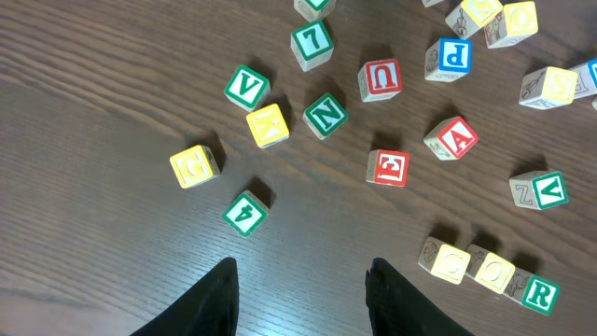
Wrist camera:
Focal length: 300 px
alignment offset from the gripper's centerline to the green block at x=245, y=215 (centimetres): left by 4.8; down by 8.2
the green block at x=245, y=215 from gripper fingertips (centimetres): 17.7
